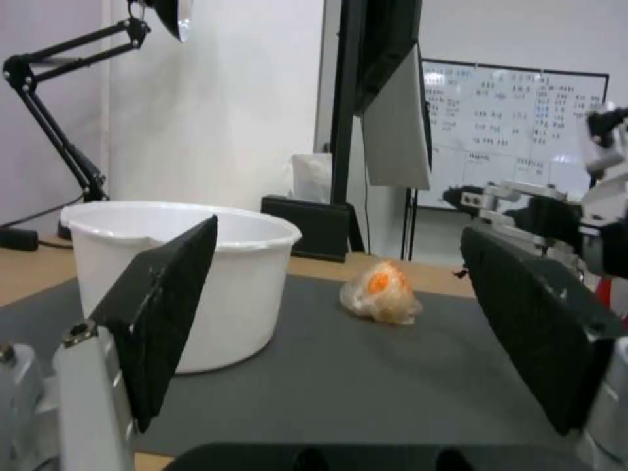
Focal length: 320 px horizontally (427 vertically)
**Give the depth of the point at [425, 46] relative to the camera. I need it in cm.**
about 273.9 cm

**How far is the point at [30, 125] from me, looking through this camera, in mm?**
about 799 mm

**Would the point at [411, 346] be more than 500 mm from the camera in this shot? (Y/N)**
N

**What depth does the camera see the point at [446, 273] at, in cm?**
about 74.8 cm

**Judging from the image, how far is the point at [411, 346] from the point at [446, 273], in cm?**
about 42.4 cm

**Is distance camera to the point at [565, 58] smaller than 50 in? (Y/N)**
N

